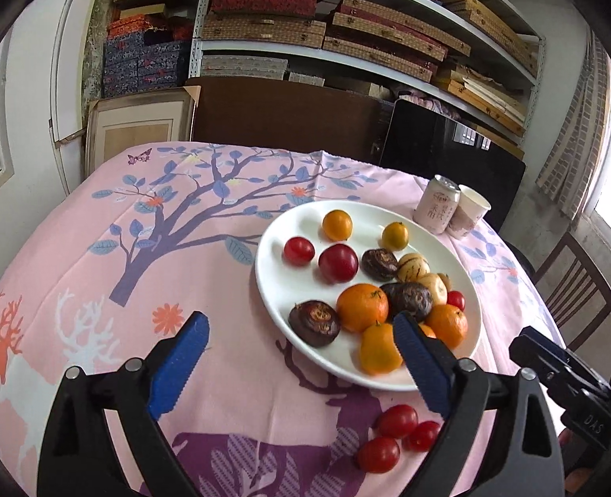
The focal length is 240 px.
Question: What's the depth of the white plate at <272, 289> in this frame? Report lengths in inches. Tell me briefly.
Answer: It's about 8.0 in away.

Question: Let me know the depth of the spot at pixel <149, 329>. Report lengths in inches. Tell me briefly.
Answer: 6.7 in, roughly.

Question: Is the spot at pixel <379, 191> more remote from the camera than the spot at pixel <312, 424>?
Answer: yes

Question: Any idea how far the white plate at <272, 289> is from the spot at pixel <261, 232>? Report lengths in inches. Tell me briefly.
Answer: It's about 4.5 in.

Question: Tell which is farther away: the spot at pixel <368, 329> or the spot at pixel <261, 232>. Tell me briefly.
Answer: Probably the spot at pixel <261, 232>.

